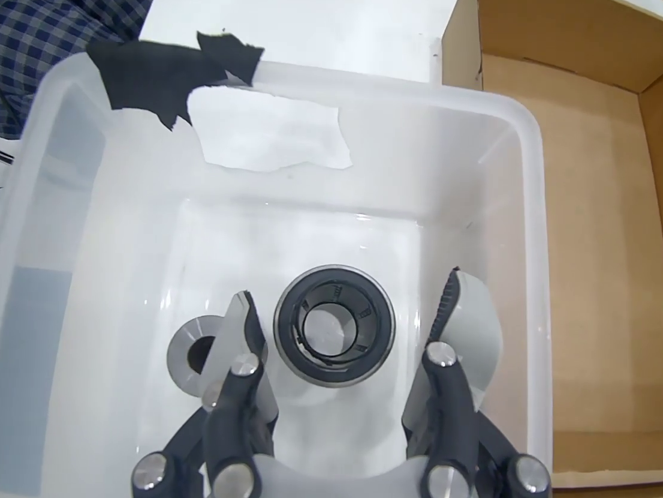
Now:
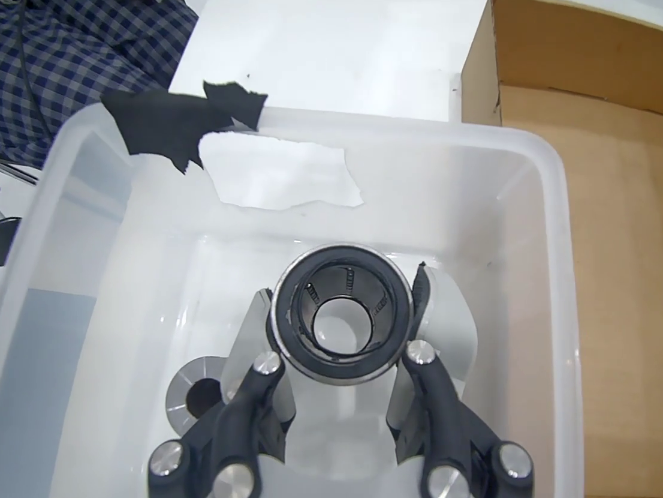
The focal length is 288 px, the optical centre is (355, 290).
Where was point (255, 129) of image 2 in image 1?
[249, 84]
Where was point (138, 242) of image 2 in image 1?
[119, 204]
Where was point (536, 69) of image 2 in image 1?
[514, 39]
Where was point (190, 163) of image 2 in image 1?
[178, 119]
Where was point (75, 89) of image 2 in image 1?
[29, 43]
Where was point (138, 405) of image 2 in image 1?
[129, 370]
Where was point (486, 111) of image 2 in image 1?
[468, 77]
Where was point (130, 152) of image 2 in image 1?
[112, 107]
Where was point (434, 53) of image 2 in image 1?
[415, 16]
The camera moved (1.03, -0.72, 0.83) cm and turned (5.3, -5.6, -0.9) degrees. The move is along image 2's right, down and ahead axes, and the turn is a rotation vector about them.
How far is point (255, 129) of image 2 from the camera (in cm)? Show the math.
In image 1: (249, 84)
Lens distortion: too large to triangulate
Estimated depth ≈ 11.2 cm
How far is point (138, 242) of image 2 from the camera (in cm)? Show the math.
In image 1: (119, 204)
Lens distortion: too large to triangulate
Estimated depth ≈ 16.1 cm
